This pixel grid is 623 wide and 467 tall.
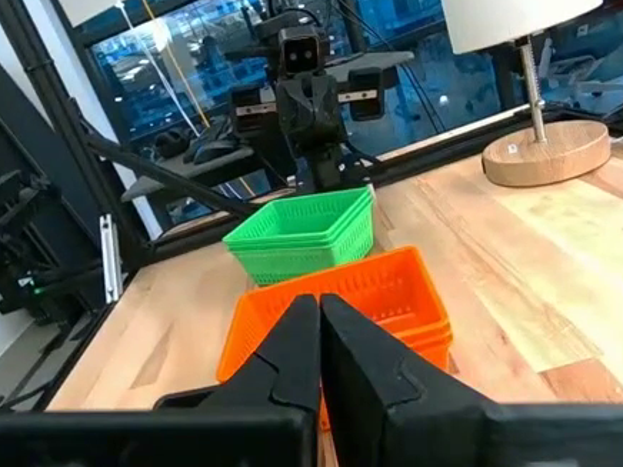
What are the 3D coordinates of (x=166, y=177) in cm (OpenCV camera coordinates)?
(-24.2, -9.3, 75.7)

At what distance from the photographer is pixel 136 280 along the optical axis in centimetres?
75.2

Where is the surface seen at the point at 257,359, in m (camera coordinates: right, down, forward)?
(-0.008, 0.019, 0.071)

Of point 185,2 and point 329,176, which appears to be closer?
point 329,176

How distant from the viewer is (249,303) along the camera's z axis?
1.379 feet

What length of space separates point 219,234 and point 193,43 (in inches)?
122.77

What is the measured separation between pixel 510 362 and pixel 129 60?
12.418 feet

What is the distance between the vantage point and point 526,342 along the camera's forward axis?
1.147 ft

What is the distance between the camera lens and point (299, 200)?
1.998 feet

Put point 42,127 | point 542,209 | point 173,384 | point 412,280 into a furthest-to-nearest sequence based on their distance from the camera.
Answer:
point 42,127
point 542,209
point 173,384
point 412,280

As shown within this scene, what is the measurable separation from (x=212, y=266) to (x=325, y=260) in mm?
268

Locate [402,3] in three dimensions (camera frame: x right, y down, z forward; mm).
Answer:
(642, -1645, 3362)

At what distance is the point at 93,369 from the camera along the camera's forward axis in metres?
0.52

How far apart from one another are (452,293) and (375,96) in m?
0.28

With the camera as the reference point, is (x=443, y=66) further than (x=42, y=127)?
Yes

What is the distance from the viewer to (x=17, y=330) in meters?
3.04

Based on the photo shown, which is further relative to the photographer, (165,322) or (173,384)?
(165,322)

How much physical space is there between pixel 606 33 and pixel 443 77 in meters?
1.07

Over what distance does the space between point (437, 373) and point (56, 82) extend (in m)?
0.80

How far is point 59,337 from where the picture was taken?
2910 millimetres

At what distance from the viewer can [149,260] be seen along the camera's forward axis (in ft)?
2.65

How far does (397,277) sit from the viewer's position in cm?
39.9

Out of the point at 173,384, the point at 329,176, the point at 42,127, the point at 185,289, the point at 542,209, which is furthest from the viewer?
the point at 42,127
